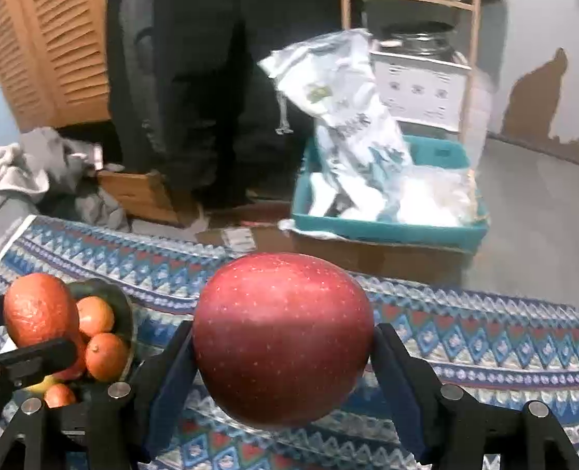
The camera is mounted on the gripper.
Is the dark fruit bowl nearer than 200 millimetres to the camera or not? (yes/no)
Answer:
no
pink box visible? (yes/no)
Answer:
no
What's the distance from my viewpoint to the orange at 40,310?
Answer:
117 millimetres
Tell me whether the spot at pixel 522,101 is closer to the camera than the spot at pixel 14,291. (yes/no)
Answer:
no
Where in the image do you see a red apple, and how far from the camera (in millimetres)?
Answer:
282,339, 93 millimetres
